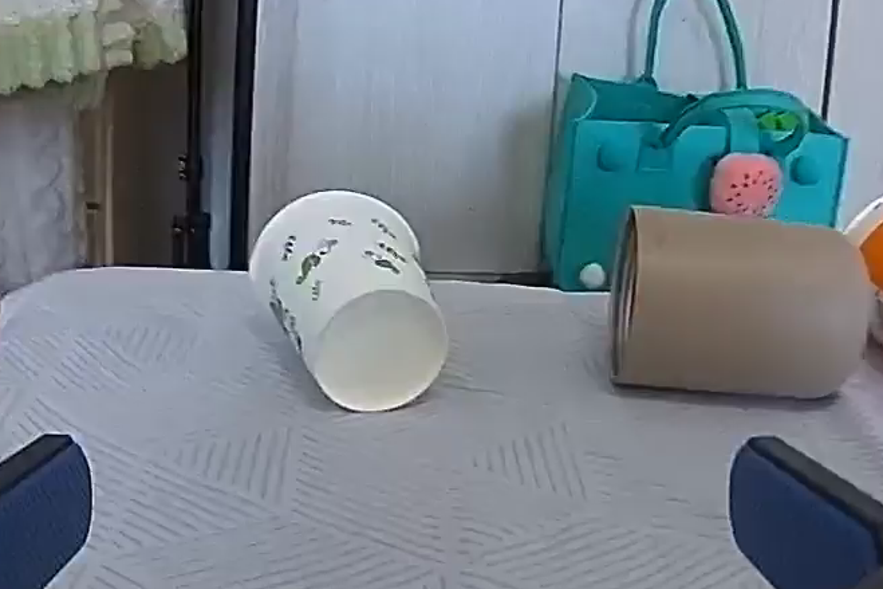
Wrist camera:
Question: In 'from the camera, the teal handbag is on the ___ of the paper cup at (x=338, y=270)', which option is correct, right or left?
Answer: right

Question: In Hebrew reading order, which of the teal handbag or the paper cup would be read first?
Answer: the teal handbag

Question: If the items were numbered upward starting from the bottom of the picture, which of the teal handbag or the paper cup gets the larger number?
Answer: the teal handbag

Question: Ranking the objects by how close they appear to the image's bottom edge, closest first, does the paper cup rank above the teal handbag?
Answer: yes

